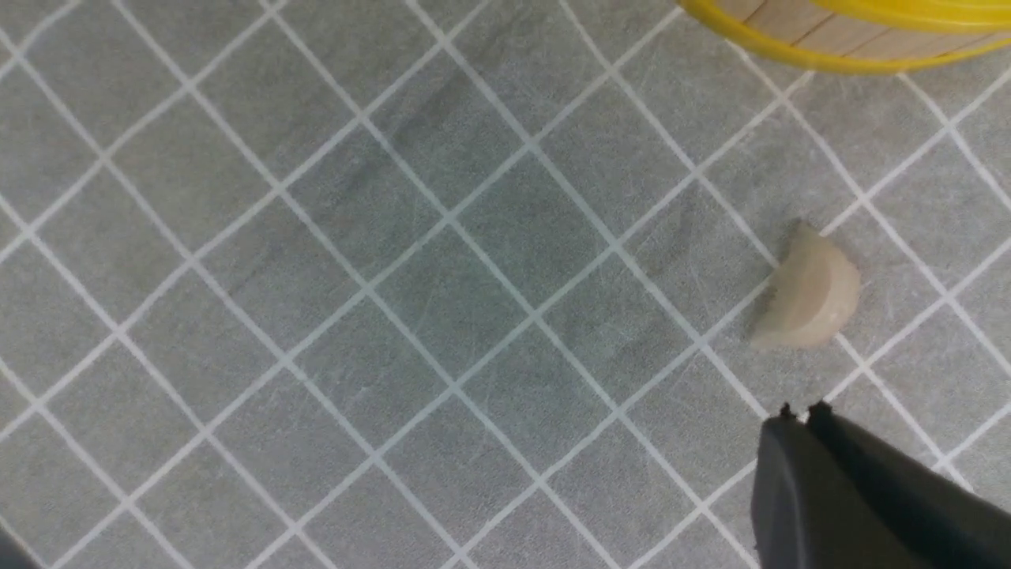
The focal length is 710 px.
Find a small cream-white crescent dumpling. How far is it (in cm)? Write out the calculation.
Location: (809, 288)
Edge pixels: (789, 347), (833, 243)
Size in pixels = √((833 − 789)² + (347 − 243)²) = 113 px
Real size ≈ 4.0 cm
Depth = focal length × real size ÷ size in pixels = 710 × 4.0 ÷ 113 = 25.1 cm
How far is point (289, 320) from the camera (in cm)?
26.4
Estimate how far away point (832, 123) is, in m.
0.264
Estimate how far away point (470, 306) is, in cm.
26.5
